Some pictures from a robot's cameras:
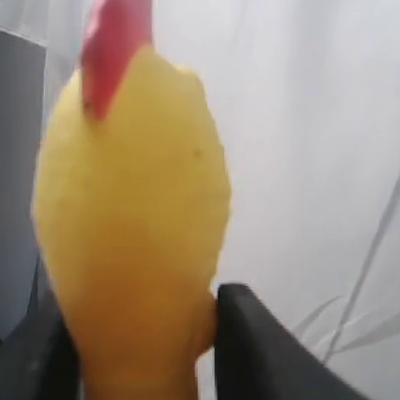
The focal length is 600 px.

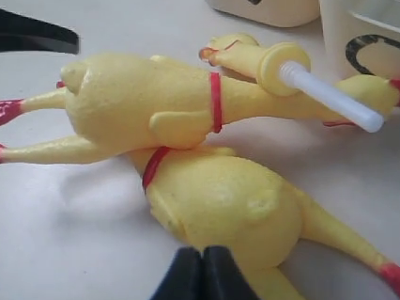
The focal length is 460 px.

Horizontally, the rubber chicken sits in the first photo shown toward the left.
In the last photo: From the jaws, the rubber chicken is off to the left as seen in the photo.
